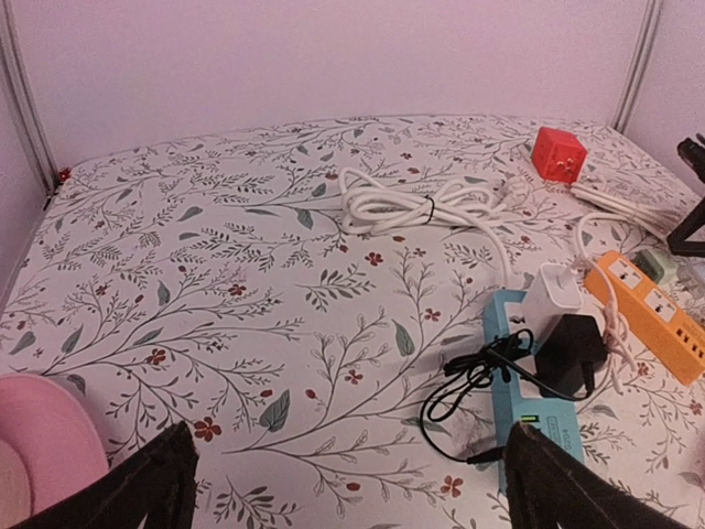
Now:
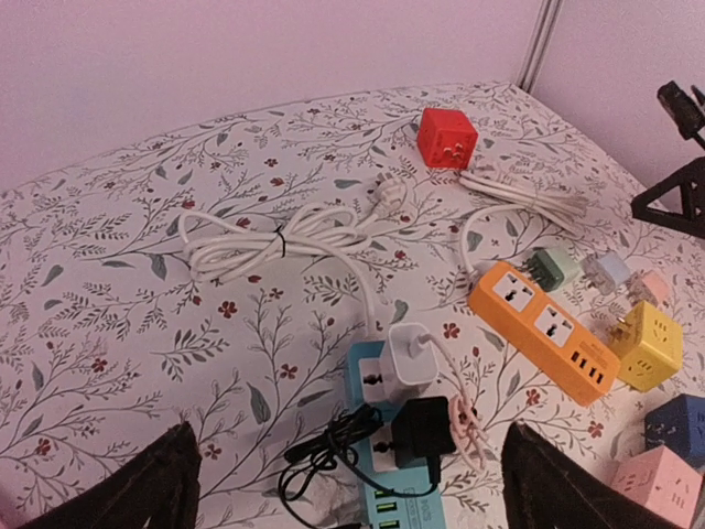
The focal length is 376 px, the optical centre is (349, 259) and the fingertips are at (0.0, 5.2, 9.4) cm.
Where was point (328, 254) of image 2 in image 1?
[469, 224]
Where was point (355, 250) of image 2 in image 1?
[491, 225]
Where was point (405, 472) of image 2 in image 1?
[548, 402]
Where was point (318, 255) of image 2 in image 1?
[458, 226]
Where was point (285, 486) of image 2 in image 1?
[429, 411]
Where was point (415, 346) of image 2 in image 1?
[563, 278]
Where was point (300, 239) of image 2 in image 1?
[446, 207]
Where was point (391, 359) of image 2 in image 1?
[544, 288]
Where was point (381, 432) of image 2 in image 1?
[527, 363]
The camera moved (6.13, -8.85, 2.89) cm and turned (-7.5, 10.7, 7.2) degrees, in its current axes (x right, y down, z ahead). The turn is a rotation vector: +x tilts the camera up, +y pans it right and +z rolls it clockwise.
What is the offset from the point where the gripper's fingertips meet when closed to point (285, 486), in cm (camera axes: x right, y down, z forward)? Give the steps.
In image 1: (429, 411)
Lens distortion: too large to triangulate
Depth by eye ≈ 22.3 cm
Right of the camera ≈ -4.3 cm
Down from the camera ≈ 15.5 cm
From the fingertips = (right, down, depth) − fingertips = (-4.3, 15.5, 22.3) − (0.0, 5.2, 9.4) = (-4.3, 10.3, 12.9) cm
Between the fingers? no
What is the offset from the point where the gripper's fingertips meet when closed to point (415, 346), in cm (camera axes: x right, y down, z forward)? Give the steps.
In image 1: (563, 278)
Lens distortion: noticeable, but triangulation still works here
Without the rotation = (563, 278) rotated by (7.5, -10.7, -7.2) degrees = (477, 208)
Disparity in y = 208 − 346 = -138 px
Pixels from centre = 208 − 259 = -51 px
Depth = (focal length × move down − pixels from centre × move ahead) ÷ disparity = (376 × (-8.85) − (-51) × 2.89) ÷ (-138) = (-3327.6 − (-147.39)) ÷ (-138) = -3180.21 ÷ (-138) = 23.0 cm
Right of the camera ≈ 4.1 cm
Down from the camera ≈ 5.5 cm
From the fingertips = (right, down, depth) − fingertips = (4.1, 5.5, 23.0) − (0.0, 5.2, 9.4) = (4.1, 0.3, 13.6) cm
Between the fingers? no
